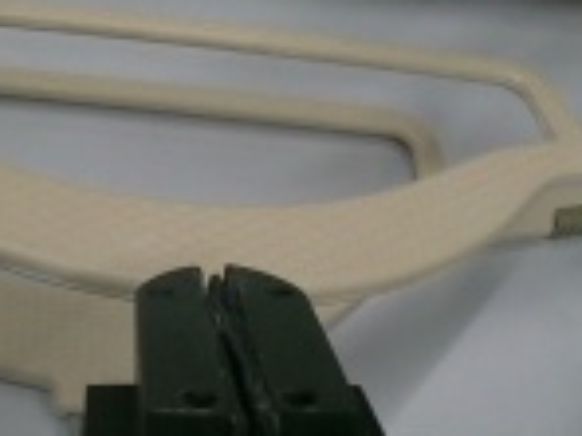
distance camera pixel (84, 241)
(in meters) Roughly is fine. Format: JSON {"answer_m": 0.10}
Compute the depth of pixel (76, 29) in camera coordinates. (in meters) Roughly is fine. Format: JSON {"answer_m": 0.19}
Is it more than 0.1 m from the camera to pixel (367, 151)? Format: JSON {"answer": true}
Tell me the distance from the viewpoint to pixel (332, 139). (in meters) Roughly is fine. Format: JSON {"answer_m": 0.20}
